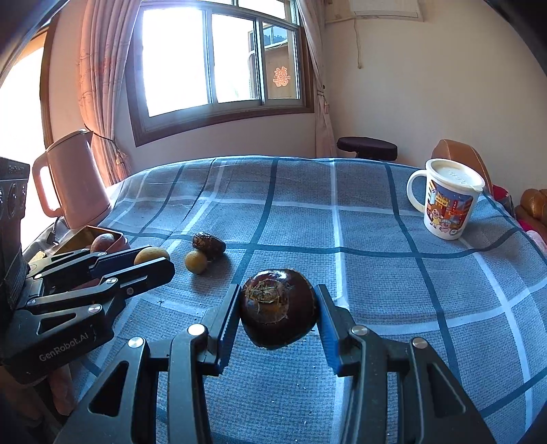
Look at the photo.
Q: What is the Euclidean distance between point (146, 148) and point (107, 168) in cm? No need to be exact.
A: 29 centimeters
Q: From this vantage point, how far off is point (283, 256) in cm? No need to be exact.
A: 24 centimeters
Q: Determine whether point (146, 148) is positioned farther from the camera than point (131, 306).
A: yes
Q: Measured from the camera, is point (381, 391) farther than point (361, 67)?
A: no
